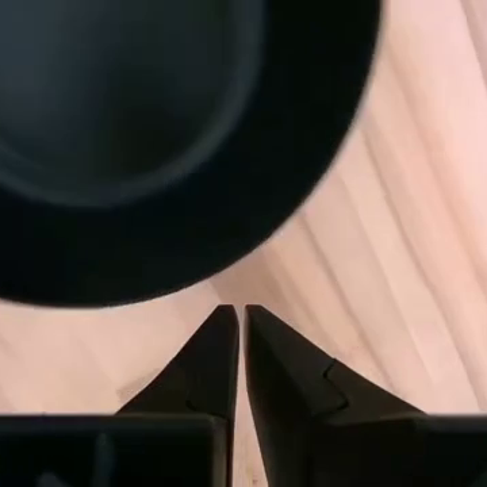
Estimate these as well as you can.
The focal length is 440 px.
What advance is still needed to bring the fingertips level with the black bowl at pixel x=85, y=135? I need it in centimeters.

Estimated 8.0 cm.

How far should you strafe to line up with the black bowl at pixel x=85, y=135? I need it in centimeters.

Maybe 5.7 cm to the left.

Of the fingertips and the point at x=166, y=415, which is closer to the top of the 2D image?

The fingertips are nearer the top of the 2D image than the point at x=166, y=415.

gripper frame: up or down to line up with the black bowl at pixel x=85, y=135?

Move the gripper up.

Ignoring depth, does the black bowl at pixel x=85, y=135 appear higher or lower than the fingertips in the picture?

The black bowl at pixel x=85, y=135 is higher in the picture.

